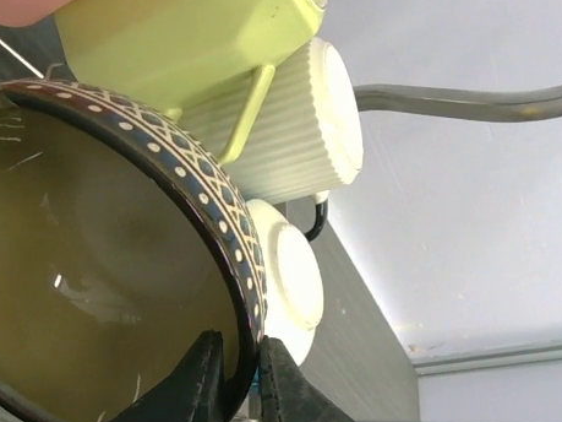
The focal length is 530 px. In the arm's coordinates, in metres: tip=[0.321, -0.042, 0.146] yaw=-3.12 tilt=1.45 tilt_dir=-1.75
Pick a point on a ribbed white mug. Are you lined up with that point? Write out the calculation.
Ribbed white mug: pixel (300, 158)
Spot straight below the gripper: (95, 375)
Error right in the image: about 0.087 m
Error up in the image: about 0.135 m
Image right, in the arm's axes = (cos(yaw), sin(yaw)) = (cos(-3.12), sin(-3.12)) = (-1.000, -0.022)
Image up, in the arm's axes = (-sin(yaw), cos(yaw)) = (0.022, -1.000)
Move = error right * image right + error up * image up = 0.087 * (-1.000, -0.022) + 0.135 * (0.022, -1.000) = (-0.084, -0.137) m
Target = tip + move = (0.321, -0.042) + (-0.084, -0.137) = (0.237, -0.179) m
Length of the move = sqrt((-0.084)^2 + (-0.137)^2) = 0.161 m
Lined up (within 0.02 m)? 0.161 >= 0.02, so no
